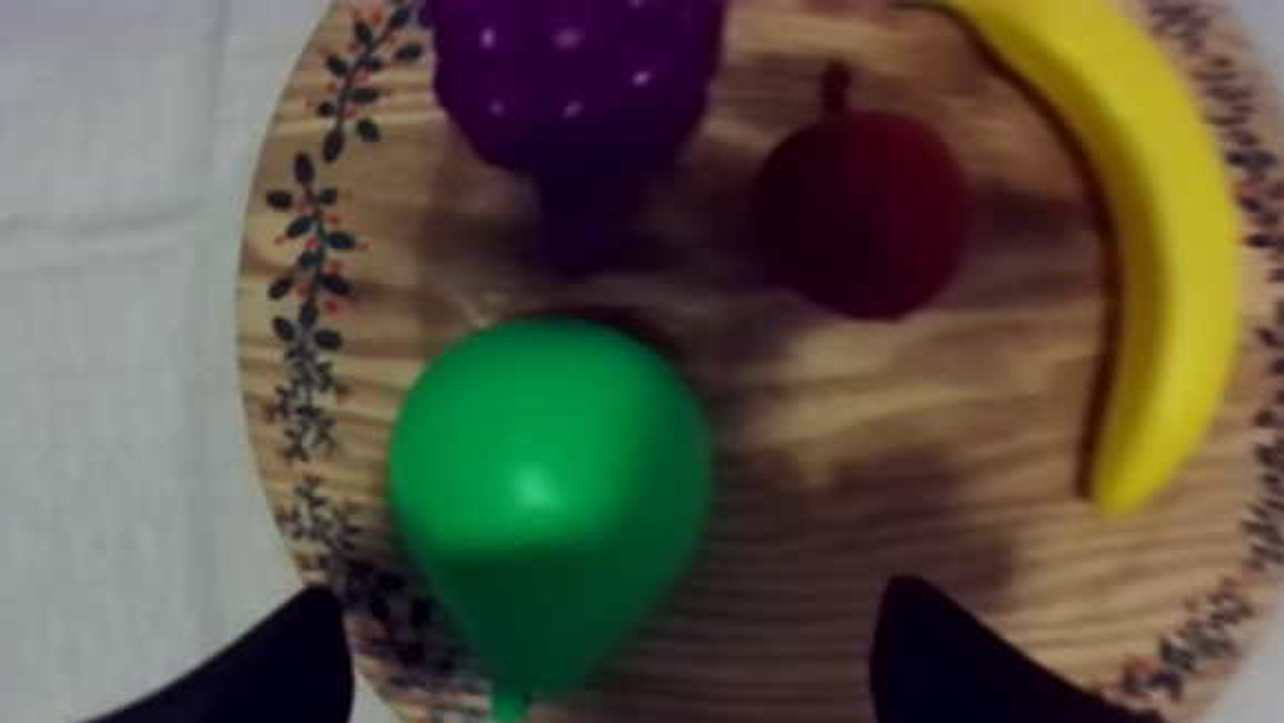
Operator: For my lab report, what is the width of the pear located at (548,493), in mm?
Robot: 61 millimetres
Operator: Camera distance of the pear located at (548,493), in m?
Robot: 0.145 metres
